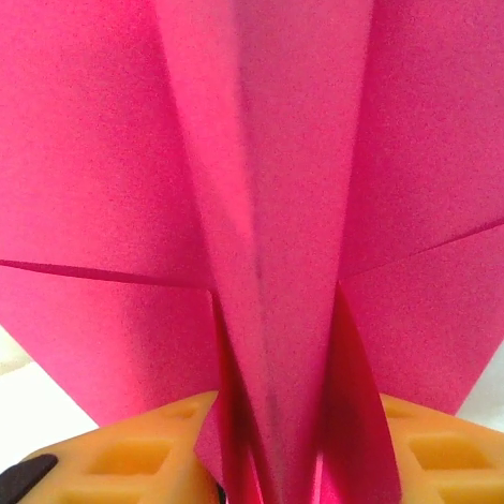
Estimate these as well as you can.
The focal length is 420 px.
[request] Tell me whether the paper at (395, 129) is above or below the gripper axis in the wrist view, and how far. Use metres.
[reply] up: 0.059
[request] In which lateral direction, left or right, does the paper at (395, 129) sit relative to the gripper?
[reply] right
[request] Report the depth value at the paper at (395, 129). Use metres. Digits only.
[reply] 0.079
